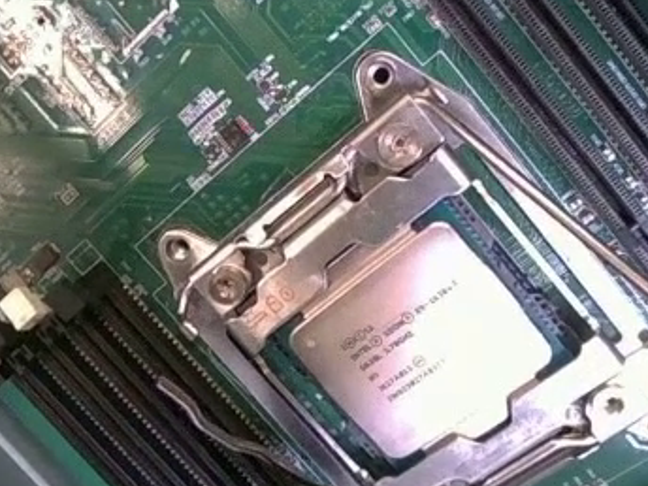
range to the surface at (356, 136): 5.9 inches
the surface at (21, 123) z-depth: 6.3 inches
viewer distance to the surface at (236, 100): 6.1 inches
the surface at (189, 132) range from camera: 6.2 inches
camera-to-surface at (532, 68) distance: 5.8 inches
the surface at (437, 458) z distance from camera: 6.4 inches
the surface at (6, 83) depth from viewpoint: 6.2 inches
